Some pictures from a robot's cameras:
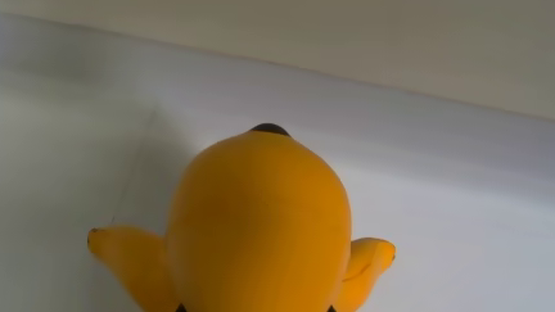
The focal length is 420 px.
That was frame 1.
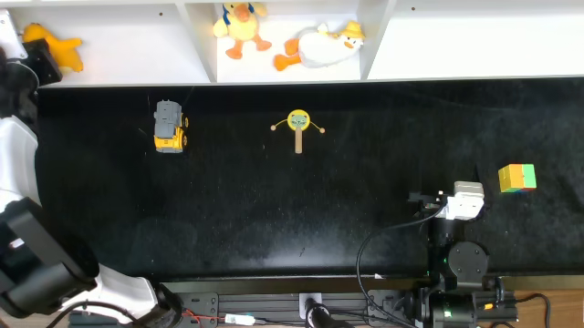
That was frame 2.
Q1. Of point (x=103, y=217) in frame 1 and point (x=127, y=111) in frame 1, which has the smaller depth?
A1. point (x=103, y=217) in frame 1

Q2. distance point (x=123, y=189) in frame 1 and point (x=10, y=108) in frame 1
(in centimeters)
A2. 8.6

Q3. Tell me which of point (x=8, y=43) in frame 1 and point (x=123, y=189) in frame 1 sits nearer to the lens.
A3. point (x=123, y=189) in frame 1

